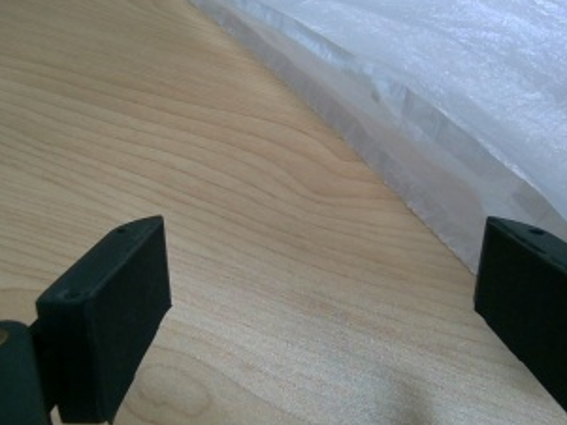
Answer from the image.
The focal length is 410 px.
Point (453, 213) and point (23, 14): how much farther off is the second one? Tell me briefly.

Just about 13.2 centimeters.

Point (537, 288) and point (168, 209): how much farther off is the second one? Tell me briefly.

Just about 9.7 centimeters.

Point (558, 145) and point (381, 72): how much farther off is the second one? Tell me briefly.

Just about 4.5 centimeters.

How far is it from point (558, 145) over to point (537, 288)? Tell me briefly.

Roughly 14.6 centimeters.

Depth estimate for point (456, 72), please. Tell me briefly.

I'd say 23.4 centimeters.

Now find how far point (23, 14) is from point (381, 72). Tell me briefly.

26.4 centimeters

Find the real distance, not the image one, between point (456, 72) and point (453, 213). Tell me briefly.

My estimate is 10.8 centimeters.

